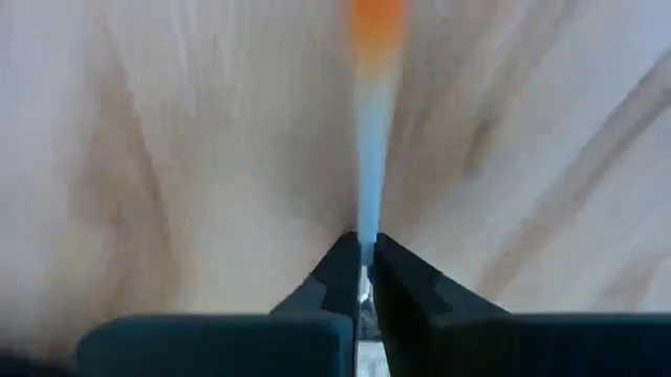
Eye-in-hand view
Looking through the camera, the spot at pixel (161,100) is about 0.101m away.
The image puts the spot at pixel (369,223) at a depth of 0.118m.
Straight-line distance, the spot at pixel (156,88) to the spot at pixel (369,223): 0.079m.
